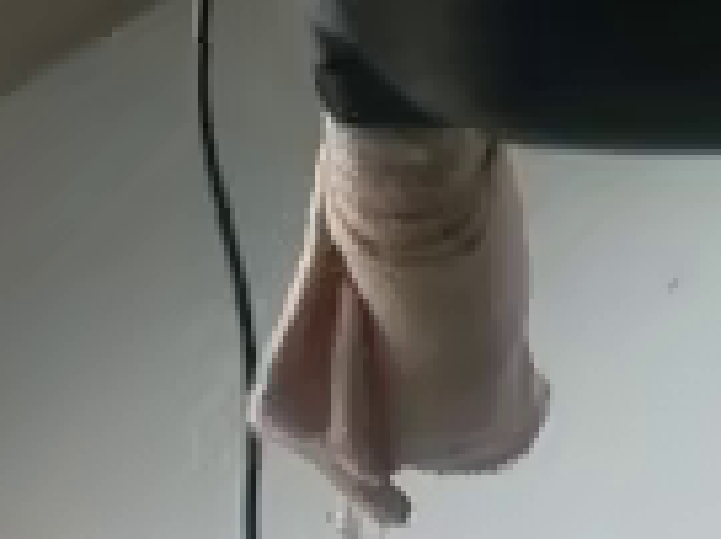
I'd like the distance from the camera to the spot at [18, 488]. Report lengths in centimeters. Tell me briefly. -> The z-distance from the camera to the spot at [18, 488] is 175.8 centimeters.
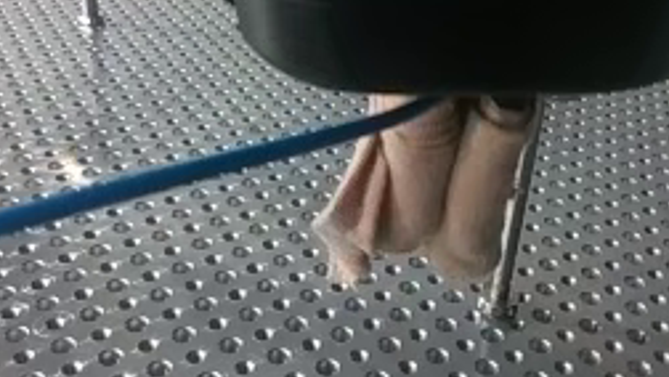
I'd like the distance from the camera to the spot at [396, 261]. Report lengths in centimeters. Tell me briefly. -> The z-distance from the camera to the spot at [396, 261] is 38.1 centimeters.
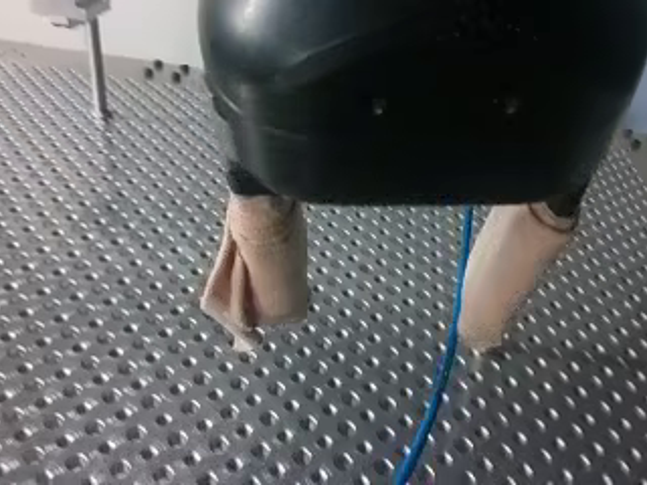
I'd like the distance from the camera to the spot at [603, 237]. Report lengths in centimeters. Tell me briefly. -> The z-distance from the camera to the spot at [603, 237] is 49.4 centimeters.
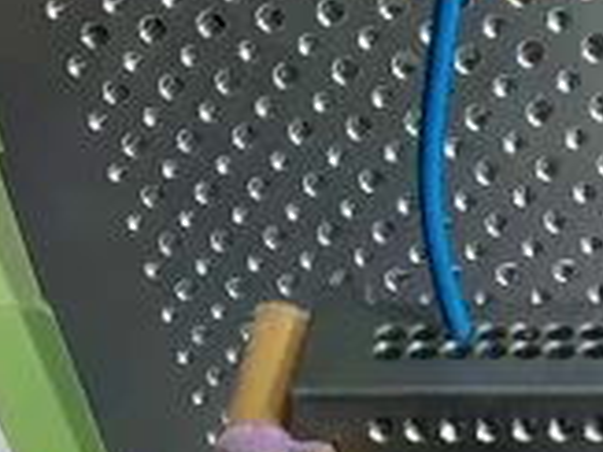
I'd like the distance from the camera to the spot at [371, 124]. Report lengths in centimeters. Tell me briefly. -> The z-distance from the camera to the spot at [371, 124] is 36.1 centimeters.
